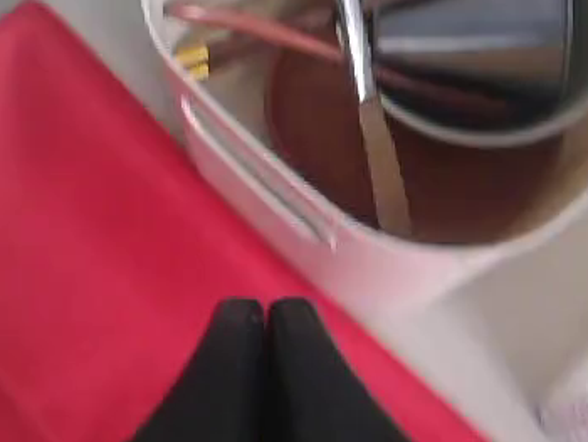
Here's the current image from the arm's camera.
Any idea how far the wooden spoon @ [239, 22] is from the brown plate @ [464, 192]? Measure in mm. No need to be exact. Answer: About 125 mm.
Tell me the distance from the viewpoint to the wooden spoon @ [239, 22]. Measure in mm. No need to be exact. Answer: I'd estimate 342 mm.
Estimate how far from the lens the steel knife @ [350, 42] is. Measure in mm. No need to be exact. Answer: Estimated at 343 mm.
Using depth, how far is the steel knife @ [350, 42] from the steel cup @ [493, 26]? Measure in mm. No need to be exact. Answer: It comes to 60 mm.
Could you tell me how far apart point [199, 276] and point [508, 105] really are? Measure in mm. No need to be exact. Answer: Close to 157 mm.
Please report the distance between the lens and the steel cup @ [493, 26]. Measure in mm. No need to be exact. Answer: 343 mm.
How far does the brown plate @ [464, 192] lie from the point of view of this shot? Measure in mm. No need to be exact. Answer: It's 373 mm away.
